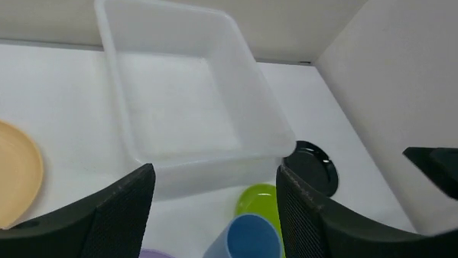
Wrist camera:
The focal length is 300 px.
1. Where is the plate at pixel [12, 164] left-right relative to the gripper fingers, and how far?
left by 31.7 cm
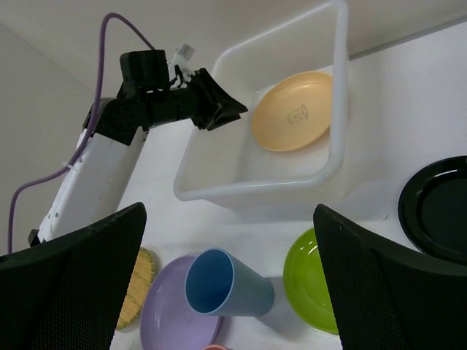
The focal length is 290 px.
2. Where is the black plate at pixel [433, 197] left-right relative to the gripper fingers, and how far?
right by 26.8 cm
